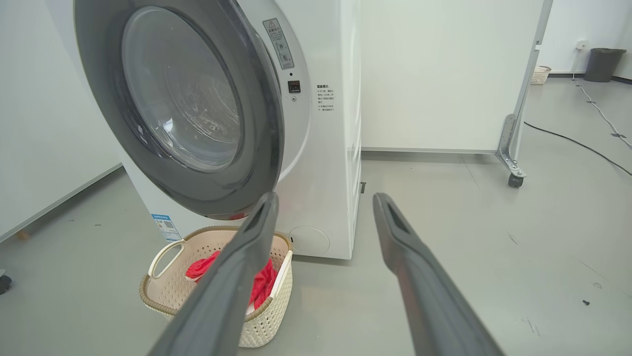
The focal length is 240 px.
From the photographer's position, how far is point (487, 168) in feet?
3.395

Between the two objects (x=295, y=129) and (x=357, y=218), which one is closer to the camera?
(x=295, y=129)

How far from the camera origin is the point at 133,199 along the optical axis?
1068mm

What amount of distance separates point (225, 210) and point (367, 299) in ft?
1.273

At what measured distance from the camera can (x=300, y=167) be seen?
516 millimetres

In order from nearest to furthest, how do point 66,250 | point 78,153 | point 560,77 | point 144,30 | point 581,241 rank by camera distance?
point 144,30
point 581,241
point 66,250
point 78,153
point 560,77

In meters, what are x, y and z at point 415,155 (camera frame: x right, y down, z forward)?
(0.488, -0.181, 1.191)

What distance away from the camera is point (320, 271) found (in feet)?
2.175

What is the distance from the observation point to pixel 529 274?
59.3 centimetres

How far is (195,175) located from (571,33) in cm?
342.5

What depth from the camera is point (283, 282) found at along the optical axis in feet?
1.542

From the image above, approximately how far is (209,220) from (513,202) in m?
0.996

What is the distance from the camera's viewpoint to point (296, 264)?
68.7 cm

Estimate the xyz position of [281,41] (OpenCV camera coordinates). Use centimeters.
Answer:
(-5.8, -25.5, 41.0)

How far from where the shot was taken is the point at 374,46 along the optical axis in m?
0.877

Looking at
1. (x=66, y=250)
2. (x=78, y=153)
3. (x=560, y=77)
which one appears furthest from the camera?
(x=560, y=77)

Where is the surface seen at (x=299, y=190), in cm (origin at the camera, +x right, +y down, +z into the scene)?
(-3.7, -0.6, 54.9)

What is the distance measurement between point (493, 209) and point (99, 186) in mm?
1756

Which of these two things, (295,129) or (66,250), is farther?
(66,250)

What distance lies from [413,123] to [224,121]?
77.8 cm

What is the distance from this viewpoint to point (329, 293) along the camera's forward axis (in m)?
0.601

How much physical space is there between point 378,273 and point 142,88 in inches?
27.78

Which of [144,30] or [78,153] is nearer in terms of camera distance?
[144,30]
